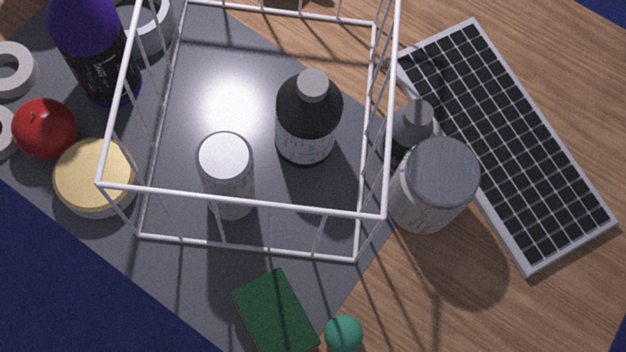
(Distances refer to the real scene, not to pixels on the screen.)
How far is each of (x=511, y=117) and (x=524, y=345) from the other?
25.8 centimetres

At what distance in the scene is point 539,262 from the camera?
68.6 centimetres

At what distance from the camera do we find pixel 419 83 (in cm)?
74.3

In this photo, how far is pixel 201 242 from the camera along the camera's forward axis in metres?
0.673

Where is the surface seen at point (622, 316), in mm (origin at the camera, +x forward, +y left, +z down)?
(687, -339, 154)

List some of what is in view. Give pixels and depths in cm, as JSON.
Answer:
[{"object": "sponge", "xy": [275, 315], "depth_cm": 62.1}, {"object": "ball", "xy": [343, 334], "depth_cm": 62.0}, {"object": "can", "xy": [226, 171], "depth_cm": 56.7}, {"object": "jar", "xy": [433, 184], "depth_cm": 60.8}]

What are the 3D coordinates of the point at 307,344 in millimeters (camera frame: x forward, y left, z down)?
(614, 5, 165)

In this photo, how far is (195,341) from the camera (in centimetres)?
131.0

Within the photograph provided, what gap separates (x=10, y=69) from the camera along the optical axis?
729 mm

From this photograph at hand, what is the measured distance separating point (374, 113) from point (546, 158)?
21.7 centimetres

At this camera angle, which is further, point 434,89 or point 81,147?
point 434,89

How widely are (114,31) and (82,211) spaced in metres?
0.188

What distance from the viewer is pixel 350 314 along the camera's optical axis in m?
0.667

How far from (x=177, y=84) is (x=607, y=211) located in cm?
51.5

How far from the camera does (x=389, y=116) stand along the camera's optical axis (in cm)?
54.5

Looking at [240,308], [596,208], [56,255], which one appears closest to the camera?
[240,308]

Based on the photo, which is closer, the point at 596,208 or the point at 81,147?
the point at 81,147

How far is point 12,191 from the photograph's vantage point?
4.545ft
